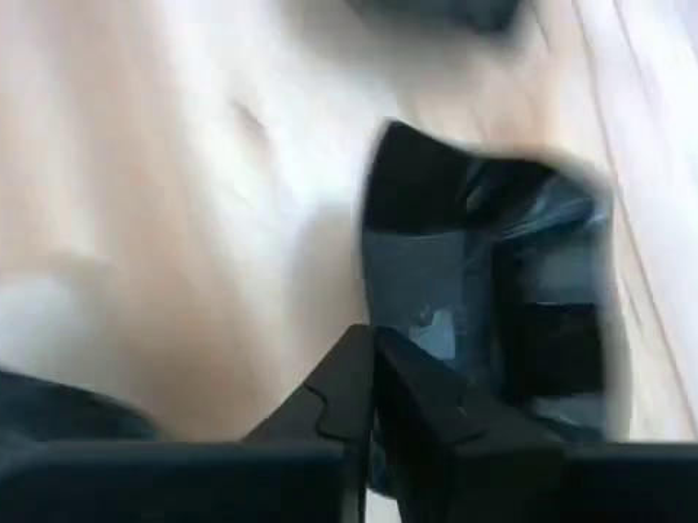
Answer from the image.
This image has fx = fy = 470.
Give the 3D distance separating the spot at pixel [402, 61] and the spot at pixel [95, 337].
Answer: 14.0 centimetres
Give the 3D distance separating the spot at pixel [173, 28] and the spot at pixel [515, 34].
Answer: 12.6 centimetres
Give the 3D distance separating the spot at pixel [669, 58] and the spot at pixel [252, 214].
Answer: 18.1 centimetres
